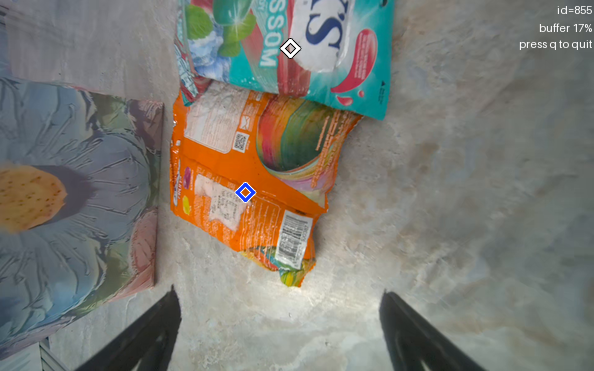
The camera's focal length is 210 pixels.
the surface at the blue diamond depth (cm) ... 13.9
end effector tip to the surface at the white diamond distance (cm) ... 12.1
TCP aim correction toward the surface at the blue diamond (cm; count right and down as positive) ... [-2.2, -2.1]
